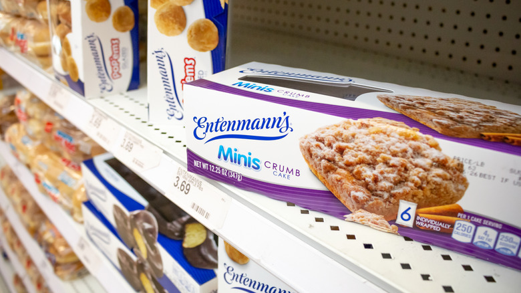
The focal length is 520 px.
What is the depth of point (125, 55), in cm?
58.5
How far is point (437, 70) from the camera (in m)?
0.535
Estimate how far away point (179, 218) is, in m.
0.551
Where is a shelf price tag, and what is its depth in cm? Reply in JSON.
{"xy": [199, 198], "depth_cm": 42.7}
